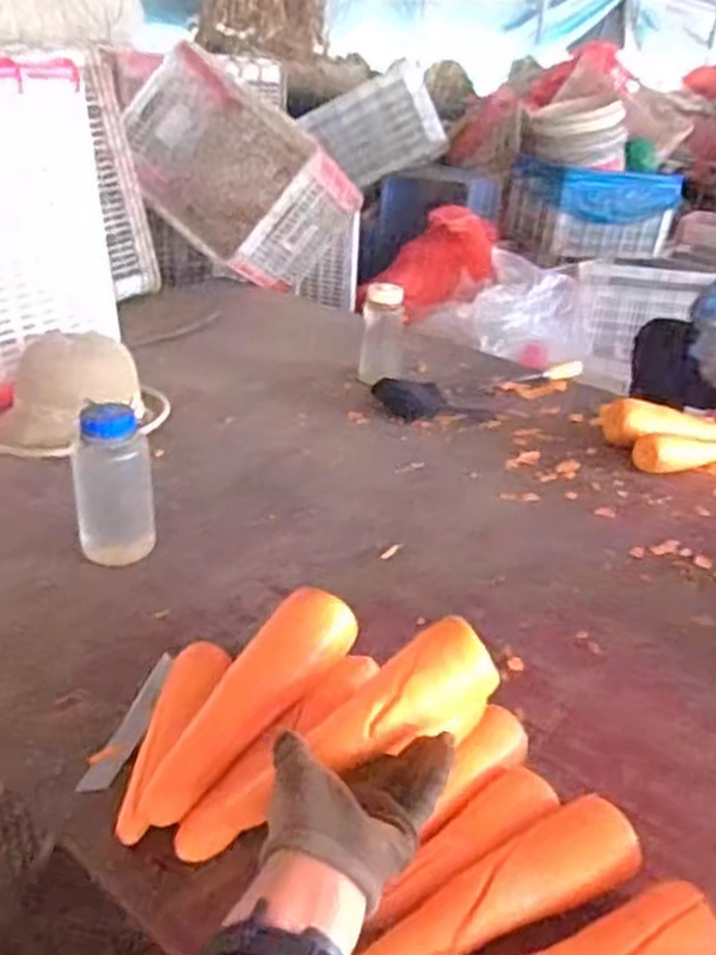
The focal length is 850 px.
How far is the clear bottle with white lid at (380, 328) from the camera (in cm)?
148.8
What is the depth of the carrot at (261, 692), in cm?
68.0
